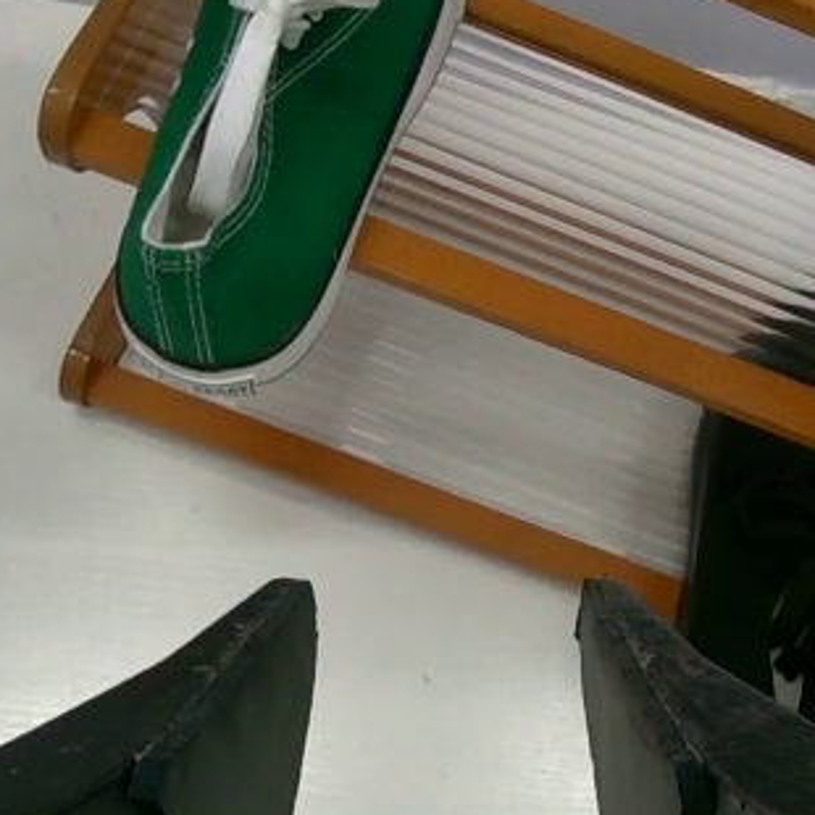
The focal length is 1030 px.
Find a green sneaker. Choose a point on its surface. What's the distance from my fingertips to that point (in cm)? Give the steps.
Where the fingertips would meet: pixel (445, 595), depth ≈ 14.9 cm
Green sneaker: pixel (335, 1), depth ≈ 31.1 cm
Ahead = object depth − fingertip depth = 31.1 − 14.9 = 16.2 cm
Right of the fingertips ≈ -4.0 cm
Down from the fingertips ≈ -16.2 cm
Total distance = √(ahead² + right² + down²) = √(16.2² + (-4.0)² + (-16.2)²) = 23.3 cm
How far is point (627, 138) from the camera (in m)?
0.431
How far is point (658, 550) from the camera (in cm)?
52.0
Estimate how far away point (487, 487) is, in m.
0.514
